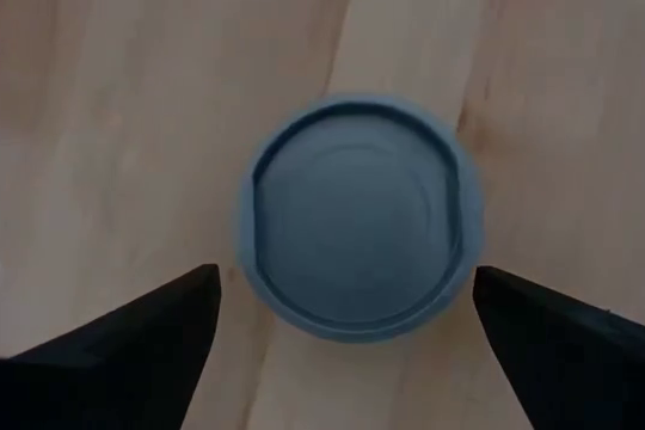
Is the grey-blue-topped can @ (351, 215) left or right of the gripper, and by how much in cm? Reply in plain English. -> 0.1 cm to the left to line up with the grey-blue-topped can @ (351, 215).
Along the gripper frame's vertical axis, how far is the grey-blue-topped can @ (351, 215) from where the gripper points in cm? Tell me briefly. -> A correction of 2.0 cm up.
